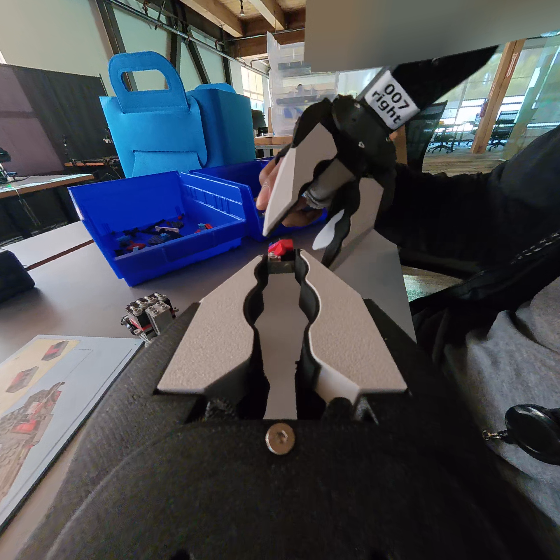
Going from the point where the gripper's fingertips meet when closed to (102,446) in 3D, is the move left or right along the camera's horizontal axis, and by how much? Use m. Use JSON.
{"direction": "left", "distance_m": 0.040}

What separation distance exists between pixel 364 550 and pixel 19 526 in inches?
8.19

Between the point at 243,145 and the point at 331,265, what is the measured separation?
2.334ft

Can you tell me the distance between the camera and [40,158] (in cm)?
304.1

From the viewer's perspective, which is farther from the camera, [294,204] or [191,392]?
[294,204]

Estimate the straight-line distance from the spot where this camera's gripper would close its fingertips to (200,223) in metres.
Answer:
0.444

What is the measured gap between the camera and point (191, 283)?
1.101 ft

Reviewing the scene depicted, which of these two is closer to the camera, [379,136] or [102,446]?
[102,446]

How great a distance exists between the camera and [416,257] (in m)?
0.395

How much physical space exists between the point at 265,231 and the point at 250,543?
5.10 inches

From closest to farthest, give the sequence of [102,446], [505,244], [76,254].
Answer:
[102,446]
[505,244]
[76,254]

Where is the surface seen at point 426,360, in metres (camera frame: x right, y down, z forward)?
(0.045, 0.025, 0.071)

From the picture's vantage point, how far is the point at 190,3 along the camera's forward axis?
4607 mm

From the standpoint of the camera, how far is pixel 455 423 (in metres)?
0.056

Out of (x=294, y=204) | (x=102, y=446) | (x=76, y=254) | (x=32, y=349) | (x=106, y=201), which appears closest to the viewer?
(x=102, y=446)

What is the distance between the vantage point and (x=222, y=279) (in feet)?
1.118

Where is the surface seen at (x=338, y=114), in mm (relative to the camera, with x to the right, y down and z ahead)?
(45, -129, 183)

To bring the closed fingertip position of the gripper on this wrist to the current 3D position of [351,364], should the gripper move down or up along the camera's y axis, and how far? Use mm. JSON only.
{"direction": "down", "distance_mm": 41}

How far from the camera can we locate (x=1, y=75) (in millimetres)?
2664

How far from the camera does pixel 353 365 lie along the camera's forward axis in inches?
2.75

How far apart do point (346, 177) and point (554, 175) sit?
0.662 ft

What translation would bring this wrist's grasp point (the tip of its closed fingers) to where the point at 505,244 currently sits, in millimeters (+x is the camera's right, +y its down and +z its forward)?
(259, -25, 117)

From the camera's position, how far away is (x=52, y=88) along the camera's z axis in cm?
308.7

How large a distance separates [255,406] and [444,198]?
1.015ft

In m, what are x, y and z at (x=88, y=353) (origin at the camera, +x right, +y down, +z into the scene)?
(-0.190, 0.073, 0.234)

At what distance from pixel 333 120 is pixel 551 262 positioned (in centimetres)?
23.7

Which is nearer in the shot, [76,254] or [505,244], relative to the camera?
[505,244]
